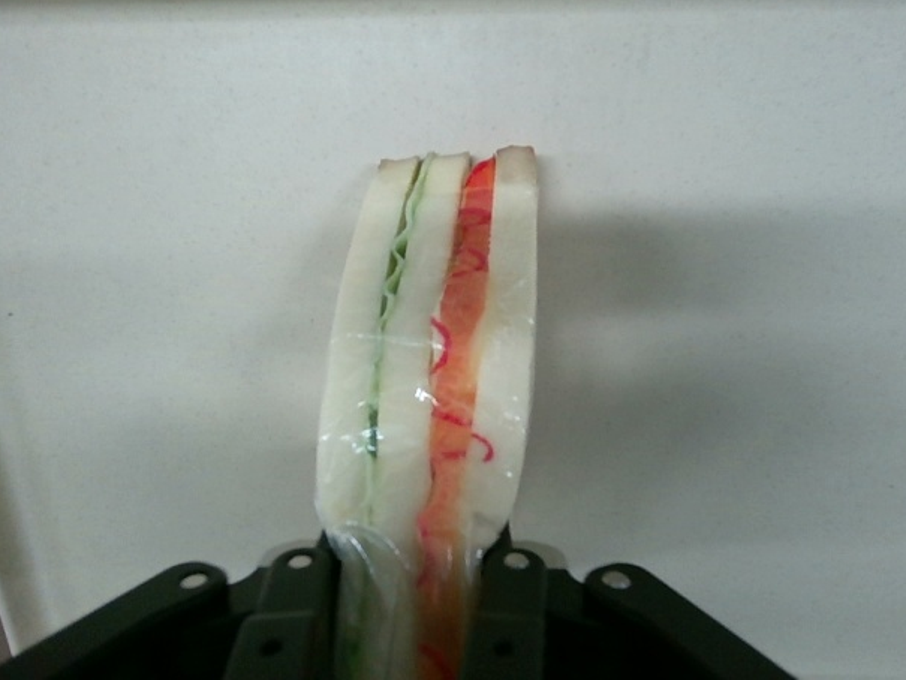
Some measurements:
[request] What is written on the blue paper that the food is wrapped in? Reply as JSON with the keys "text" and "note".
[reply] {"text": null, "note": "The food is wrapped in clear plastic, not blue paper, and no writing can be seen on it."}
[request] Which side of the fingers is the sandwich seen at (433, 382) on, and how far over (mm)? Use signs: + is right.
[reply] 4
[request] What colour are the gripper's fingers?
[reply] Black
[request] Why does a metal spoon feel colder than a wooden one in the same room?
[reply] Metal conducts heat away from your hand faster than wood does, so it feels colder even at the same temperature.
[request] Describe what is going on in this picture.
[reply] A gripper is holding a sandwich in clear plastic wrap, with its layers of white bread, a green filling and an orange-red filling showing. Behind it is a plain, pale surface with soft shadows on it.
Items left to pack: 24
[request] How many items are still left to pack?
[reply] There are 24 items left to pack.
